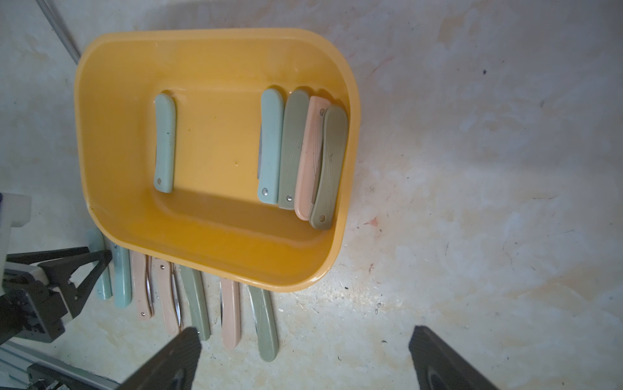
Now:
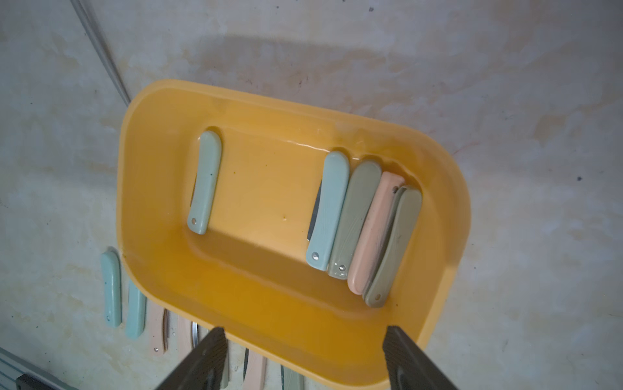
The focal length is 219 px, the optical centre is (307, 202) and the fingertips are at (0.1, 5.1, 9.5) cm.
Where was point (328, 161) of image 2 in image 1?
[263, 98]
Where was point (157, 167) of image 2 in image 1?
[114, 127]
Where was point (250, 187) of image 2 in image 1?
[204, 140]
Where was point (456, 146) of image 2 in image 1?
[374, 64]
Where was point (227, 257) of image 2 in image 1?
[193, 212]
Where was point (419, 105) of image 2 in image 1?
[336, 33]
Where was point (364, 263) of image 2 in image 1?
[305, 187]
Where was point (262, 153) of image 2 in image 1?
[210, 106]
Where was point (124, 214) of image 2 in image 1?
[85, 167]
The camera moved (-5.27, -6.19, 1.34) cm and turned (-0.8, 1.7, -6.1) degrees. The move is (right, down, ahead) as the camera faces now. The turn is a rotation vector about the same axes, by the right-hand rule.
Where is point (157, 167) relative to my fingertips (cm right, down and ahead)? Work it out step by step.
Match in image 1: (114, 127)
Lens distortion: small
Corrected for the turn = (114, 127) rotated by (0.8, -1.7, 6.1) degrees = (111, 100)
Disparity in y = 100 - 167 = -67 px
Pixels from centre = 100 - 202 = -102 px
Depth = (focal length × move down - pixels from centre × move ahead) / disparity = (219 × (-6.19) - (-102) × 1.34) / (-67) = (-1355.61 - (-136.68)) / (-67) = -1218.93 / (-67) = 18.2 cm
Right of the camera = (x - centre x) × depth / focal length = (157 - 307) × 18.2 / 219 = -12.5 cm
Down from the camera = (y - centre y) × depth / focal length = (167 - 202) × 18.2 / 219 = -2.9 cm
From the fingertips = (right, down, depth) - fingertips = (-12.5, -2.9, 18.2) - (0.1, 5.1, 9.5) = (-12.6, -8.0, 8.7) cm
Between the fingers? no
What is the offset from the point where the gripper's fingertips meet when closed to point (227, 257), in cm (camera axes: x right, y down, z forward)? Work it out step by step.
Match in image 1: (193, 212)
Lens distortion: small
Corrected for the turn = (193, 212) rotated by (0.8, -1.7, 6.1) degrees = (184, 196)
Disparity in y = 196 - 257 = -61 px
Pixels from centre = 196 - 202 = -6 px
Depth = (focal length × move down - pixels from centre × move ahead) / disparity = (219 × (-6.19) - (-6) × 1.34) / (-61) = (-1355.61 - (-8.04)) / (-61) = -1347.57 / (-61) = 22.1 cm
Right of the camera ≈ -8.1 cm
Down from the camera ≈ 5.1 cm
From the fingertips = (right, down, depth) - fingertips = (-8.1, 5.1, 22.1) - (0.1, 5.1, 9.5) = (-8.2, 0.0, 12.6) cm
Between the fingers? no
